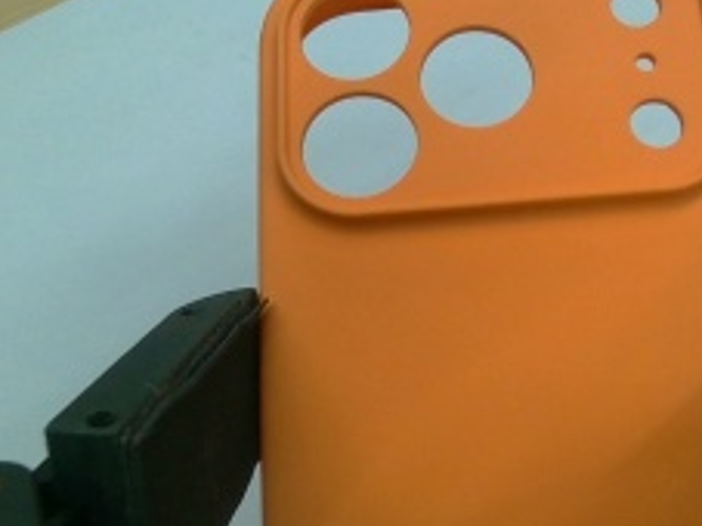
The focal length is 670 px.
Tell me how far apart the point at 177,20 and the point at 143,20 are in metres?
0.014

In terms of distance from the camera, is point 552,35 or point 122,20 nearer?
point 552,35

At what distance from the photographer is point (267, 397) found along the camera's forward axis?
8.9 cm

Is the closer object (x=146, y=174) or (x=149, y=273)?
(x=149, y=273)

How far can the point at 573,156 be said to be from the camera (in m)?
0.087

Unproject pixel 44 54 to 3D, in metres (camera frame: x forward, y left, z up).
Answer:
(0.298, 0.123, 0.085)

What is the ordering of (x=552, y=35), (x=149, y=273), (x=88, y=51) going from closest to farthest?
(x=552, y=35) → (x=149, y=273) → (x=88, y=51)

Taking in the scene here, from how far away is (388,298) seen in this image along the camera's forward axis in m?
0.088

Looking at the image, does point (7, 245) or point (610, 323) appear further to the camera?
point (7, 245)

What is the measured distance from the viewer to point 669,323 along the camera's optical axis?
0.081 metres

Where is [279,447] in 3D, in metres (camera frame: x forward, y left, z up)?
(0.087, 0.009, -0.023)

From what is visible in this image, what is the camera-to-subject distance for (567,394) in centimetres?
8.1

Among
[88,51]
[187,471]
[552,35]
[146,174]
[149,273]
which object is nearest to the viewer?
[187,471]

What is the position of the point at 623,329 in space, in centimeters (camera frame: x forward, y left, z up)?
(8.1, -3.5, -0.8)

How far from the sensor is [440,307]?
0.086 m

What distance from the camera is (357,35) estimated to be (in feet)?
0.938

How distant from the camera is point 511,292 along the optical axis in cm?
8.5

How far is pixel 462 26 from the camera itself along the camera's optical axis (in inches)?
3.73

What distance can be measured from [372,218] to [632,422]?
0.139 feet

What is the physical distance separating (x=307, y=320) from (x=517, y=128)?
0.038 metres

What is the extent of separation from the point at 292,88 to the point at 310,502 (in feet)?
0.183
